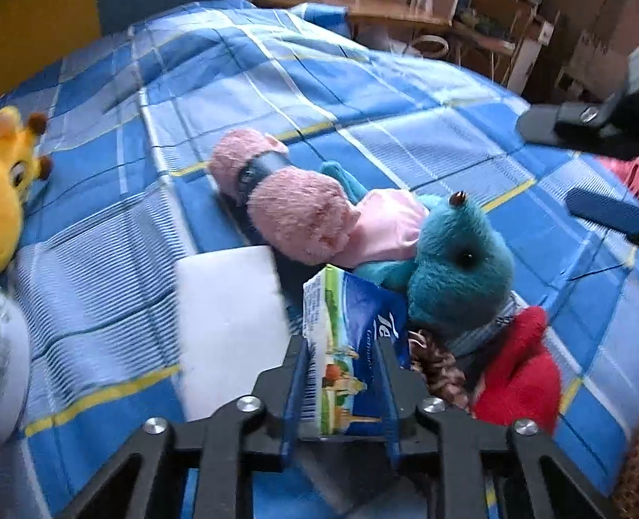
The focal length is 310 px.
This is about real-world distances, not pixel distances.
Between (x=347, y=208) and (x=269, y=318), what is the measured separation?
73mm

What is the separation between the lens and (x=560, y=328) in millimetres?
169

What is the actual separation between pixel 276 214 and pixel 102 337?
13.2cm

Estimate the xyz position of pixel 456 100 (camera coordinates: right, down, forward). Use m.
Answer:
(0.189, -0.225, 0.364)

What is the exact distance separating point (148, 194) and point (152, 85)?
23.2 centimetres

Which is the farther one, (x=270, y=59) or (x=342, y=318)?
(x=270, y=59)

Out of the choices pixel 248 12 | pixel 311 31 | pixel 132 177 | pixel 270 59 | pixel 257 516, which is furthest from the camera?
pixel 311 31

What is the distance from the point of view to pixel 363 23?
63.8cm

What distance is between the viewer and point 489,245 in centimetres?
13.6

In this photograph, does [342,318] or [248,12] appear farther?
[248,12]

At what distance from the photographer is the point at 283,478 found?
117 mm

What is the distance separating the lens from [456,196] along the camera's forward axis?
0.136m

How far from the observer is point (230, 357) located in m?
0.135

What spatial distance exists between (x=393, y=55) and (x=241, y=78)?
0.284 metres

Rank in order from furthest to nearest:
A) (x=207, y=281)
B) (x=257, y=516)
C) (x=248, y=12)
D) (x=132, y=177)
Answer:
(x=248, y=12) > (x=132, y=177) > (x=207, y=281) > (x=257, y=516)

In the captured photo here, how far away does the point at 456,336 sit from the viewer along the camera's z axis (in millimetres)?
143

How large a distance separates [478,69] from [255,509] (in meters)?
2.050

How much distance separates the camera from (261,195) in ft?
0.584

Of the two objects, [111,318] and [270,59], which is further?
[270,59]

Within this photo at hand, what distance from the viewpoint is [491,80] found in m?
1.392

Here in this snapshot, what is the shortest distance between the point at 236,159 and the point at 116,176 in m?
0.131

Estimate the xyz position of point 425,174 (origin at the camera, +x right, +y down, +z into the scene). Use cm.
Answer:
(9.4, -7.6, 25.6)

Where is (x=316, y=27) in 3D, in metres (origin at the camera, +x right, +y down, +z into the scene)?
(-0.015, -0.517, 0.549)
